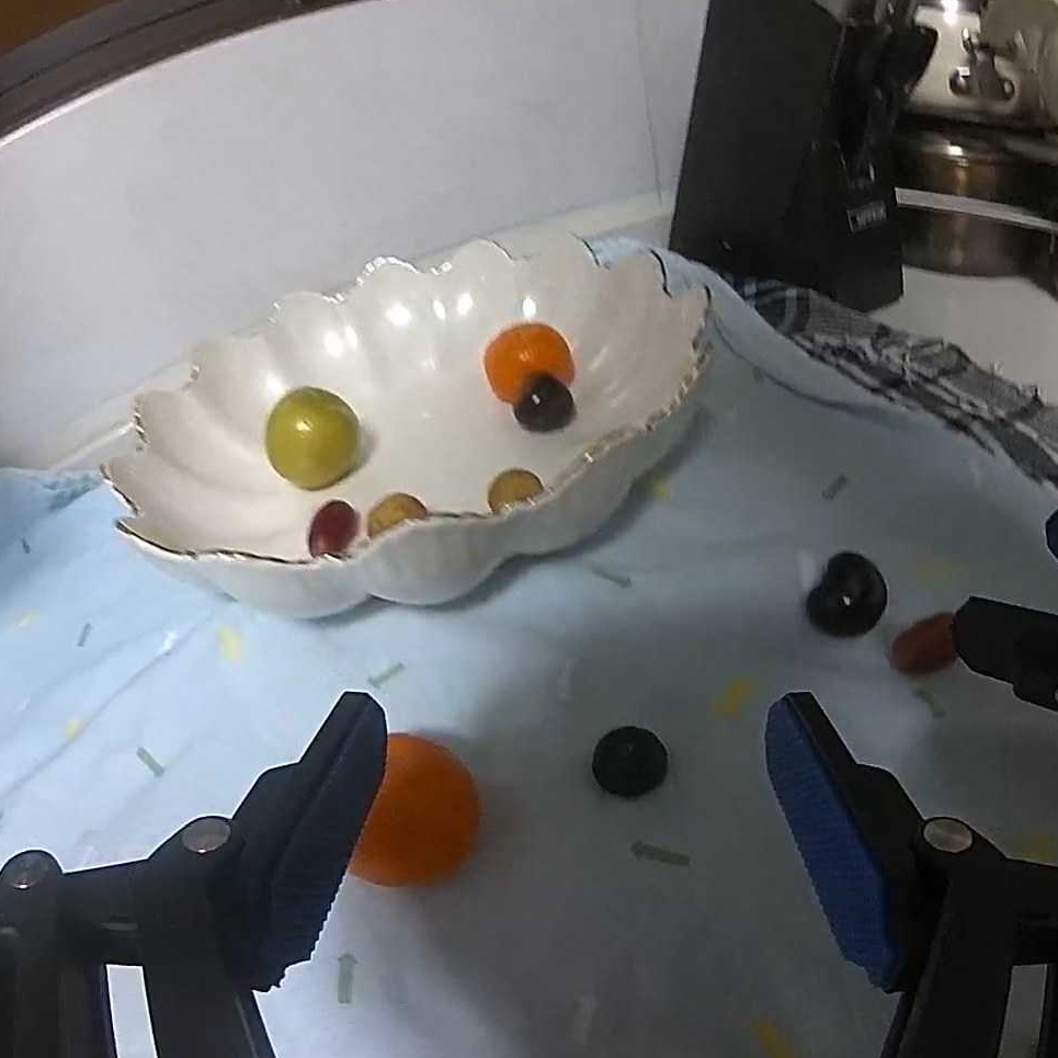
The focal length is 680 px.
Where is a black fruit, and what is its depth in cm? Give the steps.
Position in the image: (630, 761)
Edges: (591, 763), (669, 763)
Size in pixels = 669 - 591 = 78 px
Actual size: about 2.2 cm
Distance from the camera = focal length * actual size / size in pixels = 680 * 2.2 / 78 = 19.2 cm
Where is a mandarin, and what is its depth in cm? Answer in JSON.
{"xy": [414, 808], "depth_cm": 15.8}
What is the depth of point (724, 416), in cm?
31.8
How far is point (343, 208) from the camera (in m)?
0.377
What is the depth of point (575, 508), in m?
0.216
